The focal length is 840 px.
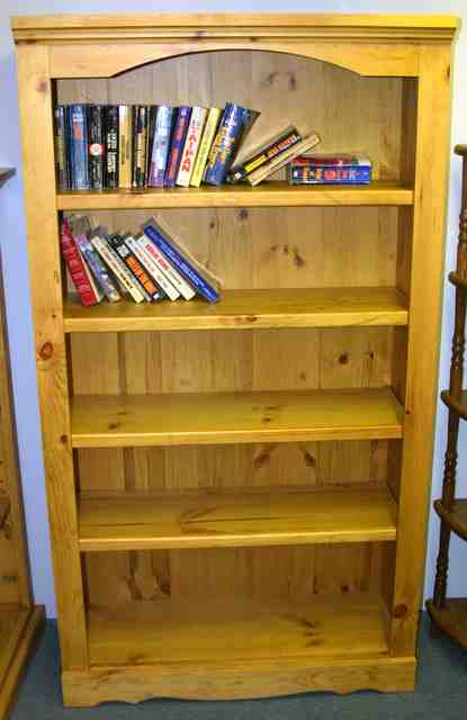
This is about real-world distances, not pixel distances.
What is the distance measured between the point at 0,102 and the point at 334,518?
1382mm

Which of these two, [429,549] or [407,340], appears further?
[429,549]

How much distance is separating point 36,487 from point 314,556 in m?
0.85

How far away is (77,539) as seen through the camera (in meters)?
2.13

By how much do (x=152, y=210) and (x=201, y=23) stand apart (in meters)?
0.55

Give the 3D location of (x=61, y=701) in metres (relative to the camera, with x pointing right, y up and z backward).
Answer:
(-0.46, -0.92, -2.25)

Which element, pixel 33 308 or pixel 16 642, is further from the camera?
pixel 16 642

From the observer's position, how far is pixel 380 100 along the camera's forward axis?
2145mm

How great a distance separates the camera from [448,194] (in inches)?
89.6

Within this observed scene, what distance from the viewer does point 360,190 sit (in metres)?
1.94

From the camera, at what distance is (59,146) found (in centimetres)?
197

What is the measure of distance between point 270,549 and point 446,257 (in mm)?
984

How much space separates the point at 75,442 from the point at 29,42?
0.92 m

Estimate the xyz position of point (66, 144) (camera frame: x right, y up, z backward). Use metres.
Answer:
(-0.39, 0.51, -1.97)

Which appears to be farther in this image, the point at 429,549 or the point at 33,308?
the point at 429,549

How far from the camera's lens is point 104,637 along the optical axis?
2.34 meters

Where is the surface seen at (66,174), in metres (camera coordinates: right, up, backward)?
(-0.39, 0.44, -1.98)

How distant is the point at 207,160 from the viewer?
201cm

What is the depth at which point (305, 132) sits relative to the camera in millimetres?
2158

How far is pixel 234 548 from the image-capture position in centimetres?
248

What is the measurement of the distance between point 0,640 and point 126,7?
173 centimetres
